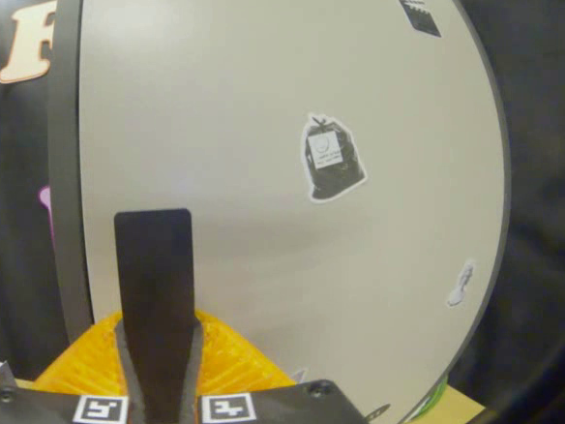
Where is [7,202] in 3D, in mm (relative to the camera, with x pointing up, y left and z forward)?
(9, 585, 497)

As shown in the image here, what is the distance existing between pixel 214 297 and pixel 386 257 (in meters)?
0.105

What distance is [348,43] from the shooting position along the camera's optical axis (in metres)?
0.170

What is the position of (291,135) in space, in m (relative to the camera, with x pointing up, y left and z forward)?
(0.045, -0.006, 0.161)

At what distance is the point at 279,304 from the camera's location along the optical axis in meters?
0.170

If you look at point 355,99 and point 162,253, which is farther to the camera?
point 355,99

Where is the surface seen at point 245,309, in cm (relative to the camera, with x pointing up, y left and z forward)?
(-6.0, 1.7, 16.5)

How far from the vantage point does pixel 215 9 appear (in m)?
0.144

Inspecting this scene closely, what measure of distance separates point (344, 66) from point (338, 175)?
0.243 ft

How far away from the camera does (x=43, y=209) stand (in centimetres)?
52.4

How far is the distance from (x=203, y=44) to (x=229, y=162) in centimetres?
7.6

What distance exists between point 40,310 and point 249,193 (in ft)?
2.184

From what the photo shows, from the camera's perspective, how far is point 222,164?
0.152 meters

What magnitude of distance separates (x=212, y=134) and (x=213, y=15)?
8.3cm

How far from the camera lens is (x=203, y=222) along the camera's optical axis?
6.00 inches

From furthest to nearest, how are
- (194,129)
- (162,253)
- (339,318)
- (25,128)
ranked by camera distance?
(25,128)
(339,318)
(194,129)
(162,253)

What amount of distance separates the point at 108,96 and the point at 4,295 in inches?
27.47

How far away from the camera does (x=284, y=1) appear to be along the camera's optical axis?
15.6cm

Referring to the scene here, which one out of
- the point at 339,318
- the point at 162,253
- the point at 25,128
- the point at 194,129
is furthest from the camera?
the point at 25,128

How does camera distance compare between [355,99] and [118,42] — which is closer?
[118,42]

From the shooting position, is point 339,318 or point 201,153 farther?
point 339,318

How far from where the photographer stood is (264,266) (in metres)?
0.165

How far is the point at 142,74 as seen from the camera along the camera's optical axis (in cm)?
13.6
